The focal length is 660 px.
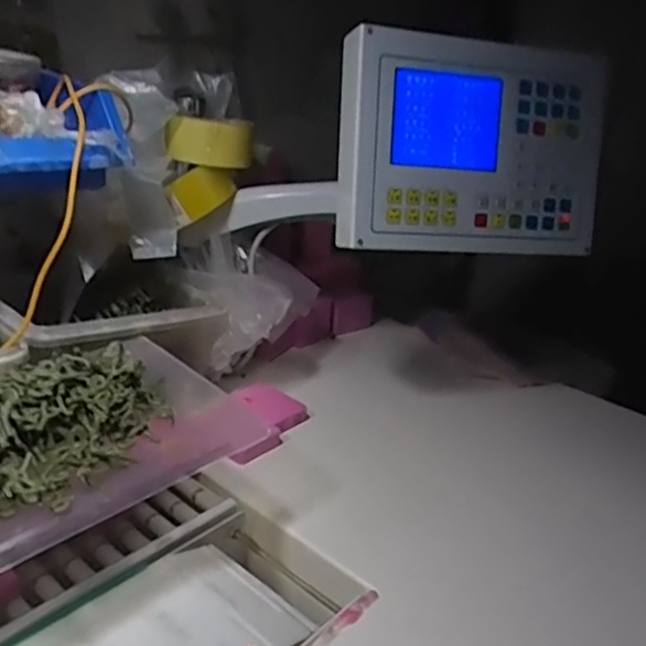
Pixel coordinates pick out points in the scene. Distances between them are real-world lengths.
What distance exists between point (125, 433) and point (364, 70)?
1.109 feet

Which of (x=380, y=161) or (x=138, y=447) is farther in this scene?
(x=380, y=161)

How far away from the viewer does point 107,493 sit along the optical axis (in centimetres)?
40.5

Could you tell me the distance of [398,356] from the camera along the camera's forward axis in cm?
82.6

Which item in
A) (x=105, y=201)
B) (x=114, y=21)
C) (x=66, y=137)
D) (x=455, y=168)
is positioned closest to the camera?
(x=66, y=137)

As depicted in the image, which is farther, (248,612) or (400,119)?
(400,119)

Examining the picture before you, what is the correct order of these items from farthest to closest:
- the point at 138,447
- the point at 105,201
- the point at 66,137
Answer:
the point at 105,201 → the point at 66,137 → the point at 138,447

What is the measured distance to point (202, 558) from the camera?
1.611 ft

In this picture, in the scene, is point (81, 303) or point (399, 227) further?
point (81, 303)

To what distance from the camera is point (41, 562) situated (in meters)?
0.475

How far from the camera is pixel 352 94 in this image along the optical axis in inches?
21.80

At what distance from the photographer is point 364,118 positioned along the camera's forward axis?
1.783 feet

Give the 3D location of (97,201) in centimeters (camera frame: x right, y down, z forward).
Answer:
(-21.3, -11.5, 62.5)

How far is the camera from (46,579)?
463 millimetres

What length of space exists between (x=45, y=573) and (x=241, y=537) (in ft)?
0.486

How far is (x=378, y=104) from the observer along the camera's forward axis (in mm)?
544

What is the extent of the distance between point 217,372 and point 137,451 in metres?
0.248

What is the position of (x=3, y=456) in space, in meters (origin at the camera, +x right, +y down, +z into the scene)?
(-0.194, 0.081, 0.401)

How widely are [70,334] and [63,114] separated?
0.177 m

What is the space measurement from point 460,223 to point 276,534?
310 mm

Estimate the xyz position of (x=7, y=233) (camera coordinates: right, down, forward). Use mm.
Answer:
(-318, -91, 666)

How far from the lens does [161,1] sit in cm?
94.5

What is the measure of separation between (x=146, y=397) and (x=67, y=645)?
0.552 ft
